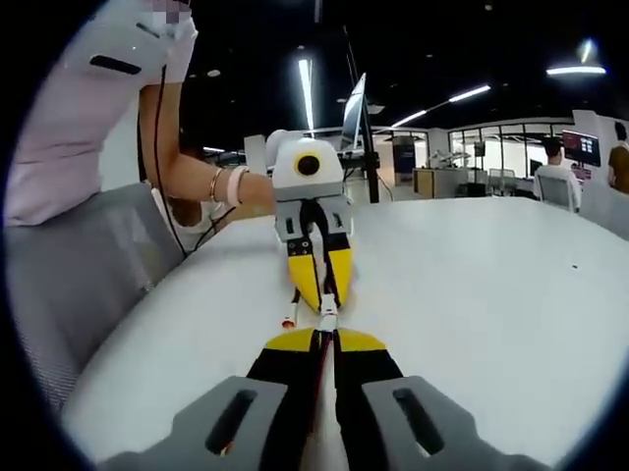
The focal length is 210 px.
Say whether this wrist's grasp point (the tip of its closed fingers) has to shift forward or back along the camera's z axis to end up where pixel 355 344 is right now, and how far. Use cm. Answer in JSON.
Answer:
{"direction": "back", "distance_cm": 3.8}

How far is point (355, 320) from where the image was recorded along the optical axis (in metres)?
0.155

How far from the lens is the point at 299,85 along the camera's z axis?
310.5 cm

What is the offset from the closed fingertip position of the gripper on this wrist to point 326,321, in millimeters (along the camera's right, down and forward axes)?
(-7, 1, 8)

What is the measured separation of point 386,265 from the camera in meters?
0.235

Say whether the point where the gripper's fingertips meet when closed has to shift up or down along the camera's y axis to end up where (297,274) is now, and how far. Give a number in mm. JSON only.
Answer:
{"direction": "up", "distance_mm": 26}

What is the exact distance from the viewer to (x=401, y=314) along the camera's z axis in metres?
0.153

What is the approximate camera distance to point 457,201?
55.9 centimetres

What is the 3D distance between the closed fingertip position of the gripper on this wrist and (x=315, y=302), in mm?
43

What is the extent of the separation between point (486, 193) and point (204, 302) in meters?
5.509

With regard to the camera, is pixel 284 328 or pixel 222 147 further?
pixel 222 147

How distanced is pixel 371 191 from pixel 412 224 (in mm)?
389

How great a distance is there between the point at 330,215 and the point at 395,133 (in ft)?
20.575

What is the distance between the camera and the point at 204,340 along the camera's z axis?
0.453ft

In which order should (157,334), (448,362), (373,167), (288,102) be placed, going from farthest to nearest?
(288,102) > (373,167) > (157,334) > (448,362)

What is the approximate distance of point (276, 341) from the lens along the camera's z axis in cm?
9.1

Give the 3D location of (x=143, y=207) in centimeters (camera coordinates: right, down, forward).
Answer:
(-31.1, -5.7, 26.2)

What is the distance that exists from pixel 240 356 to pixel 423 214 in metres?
0.453

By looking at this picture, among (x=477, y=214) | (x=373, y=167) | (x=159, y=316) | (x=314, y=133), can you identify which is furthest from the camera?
(x=314, y=133)

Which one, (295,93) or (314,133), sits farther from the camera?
(314,133)

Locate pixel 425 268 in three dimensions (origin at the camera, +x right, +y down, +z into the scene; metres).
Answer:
(0.119, 0.033, 0.216)

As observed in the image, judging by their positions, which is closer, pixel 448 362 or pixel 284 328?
pixel 448 362

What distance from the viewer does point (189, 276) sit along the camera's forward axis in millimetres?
256

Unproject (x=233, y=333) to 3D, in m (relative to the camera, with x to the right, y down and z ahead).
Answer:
(-0.073, 0.078, 0.149)

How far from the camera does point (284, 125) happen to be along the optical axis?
4977mm

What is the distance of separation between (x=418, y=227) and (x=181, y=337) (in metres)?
0.390

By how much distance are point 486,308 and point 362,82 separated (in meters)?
0.619
